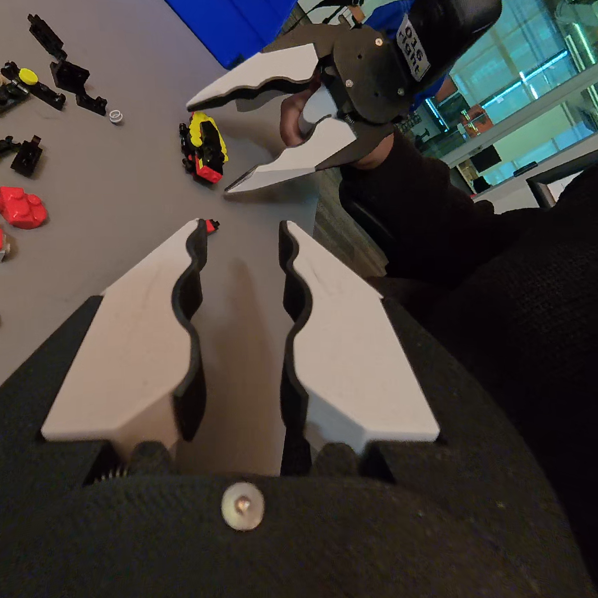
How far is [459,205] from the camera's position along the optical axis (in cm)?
42.2

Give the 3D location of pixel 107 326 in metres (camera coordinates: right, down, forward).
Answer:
(-0.045, 0.006, 0.080)

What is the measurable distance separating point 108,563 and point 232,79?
0.26m

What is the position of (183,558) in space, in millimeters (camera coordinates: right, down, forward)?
(-15, 32, 48)

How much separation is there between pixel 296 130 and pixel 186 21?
0.591 ft

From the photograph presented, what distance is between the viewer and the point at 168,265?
10.1 centimetres

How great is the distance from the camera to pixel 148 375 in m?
0.07

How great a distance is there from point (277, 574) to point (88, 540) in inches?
0.96

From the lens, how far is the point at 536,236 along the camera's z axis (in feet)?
1.01

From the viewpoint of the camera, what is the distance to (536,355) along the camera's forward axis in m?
0.23

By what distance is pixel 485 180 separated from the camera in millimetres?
4916

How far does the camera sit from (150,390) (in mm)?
69

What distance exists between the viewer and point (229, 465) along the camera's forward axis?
0.17m

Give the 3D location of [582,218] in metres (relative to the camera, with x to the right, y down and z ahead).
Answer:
(0.196, -0.060, 0.284)

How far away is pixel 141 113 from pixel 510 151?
5.31 m

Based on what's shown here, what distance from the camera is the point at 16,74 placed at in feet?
0.48

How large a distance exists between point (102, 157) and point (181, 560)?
0.634ft
